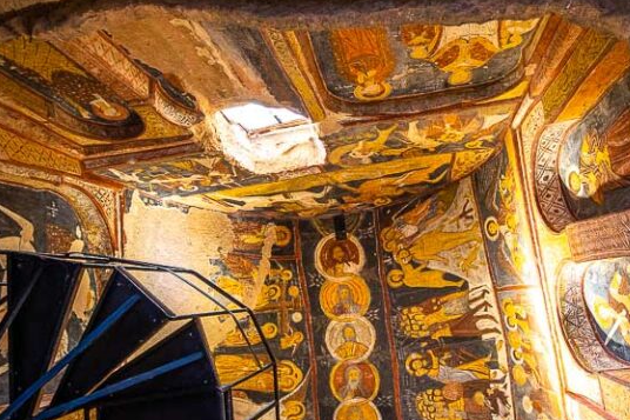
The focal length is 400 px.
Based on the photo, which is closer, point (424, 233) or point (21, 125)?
point (21, 125)

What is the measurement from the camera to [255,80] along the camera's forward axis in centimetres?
303

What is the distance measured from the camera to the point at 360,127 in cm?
376

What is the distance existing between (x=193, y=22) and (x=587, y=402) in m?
4.13

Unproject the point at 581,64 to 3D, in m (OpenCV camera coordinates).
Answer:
(1.68, -0.88, 2.50)

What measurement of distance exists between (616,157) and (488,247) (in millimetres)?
2728

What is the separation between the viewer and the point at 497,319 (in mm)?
4973

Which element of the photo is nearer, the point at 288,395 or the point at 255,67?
the point at 255,67

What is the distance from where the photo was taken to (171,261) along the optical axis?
213 inches

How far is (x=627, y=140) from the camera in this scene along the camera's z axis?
7.36 ft

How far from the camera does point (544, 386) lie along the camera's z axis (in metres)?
3.95

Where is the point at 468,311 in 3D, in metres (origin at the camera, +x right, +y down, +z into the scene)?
(2.24, 1.48, 5.35)

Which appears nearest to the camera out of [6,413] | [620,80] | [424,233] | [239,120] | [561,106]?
[6,413]

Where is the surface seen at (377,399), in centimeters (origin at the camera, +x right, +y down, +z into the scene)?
(103, 300, 578)

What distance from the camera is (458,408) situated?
17.2 ft

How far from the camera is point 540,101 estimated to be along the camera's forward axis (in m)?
3.15

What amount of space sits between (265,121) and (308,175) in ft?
2.53

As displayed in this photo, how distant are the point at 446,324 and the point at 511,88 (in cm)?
352

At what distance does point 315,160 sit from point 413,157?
3.51 feet

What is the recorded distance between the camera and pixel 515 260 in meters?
4.27

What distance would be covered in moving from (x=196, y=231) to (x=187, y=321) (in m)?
3.73

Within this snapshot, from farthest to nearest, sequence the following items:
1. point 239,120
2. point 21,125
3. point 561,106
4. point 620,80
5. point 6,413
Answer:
point 239,120 → point 21,125 → point 561,106 → point 620,80 → point 6,413

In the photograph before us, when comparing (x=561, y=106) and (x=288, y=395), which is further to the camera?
(x=288, y=395)
